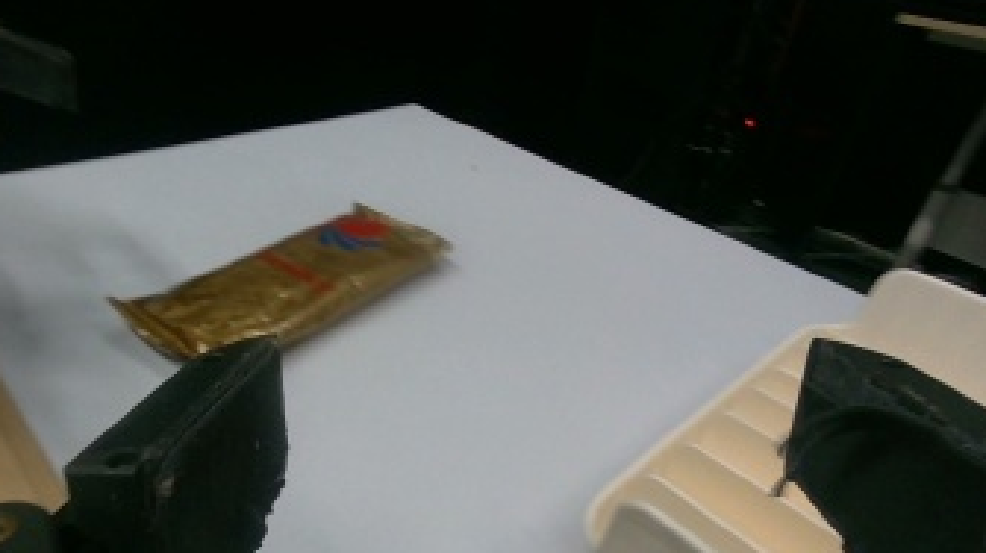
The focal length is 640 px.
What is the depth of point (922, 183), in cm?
171.5
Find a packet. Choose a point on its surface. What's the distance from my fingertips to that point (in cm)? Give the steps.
Where the fingertips would meet: at (522, 392), depth ≈ 11.2 cm
Packet: at (278, 292), depth ≈ 36.8 cm
Forward = object depth - fingertip depth = 36.8 - 11.2 = 25.6 cm
Right of the fingertips ≈ -12.0 cm
Down from the fingertips ≈ -3.9 cm
Straight-line distance = √(forward² + right² + down²) = √(25.6² + (-12.0)² + (-3.9)²) = 28.5 cm
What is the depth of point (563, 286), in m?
0.448
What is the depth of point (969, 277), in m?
1.665
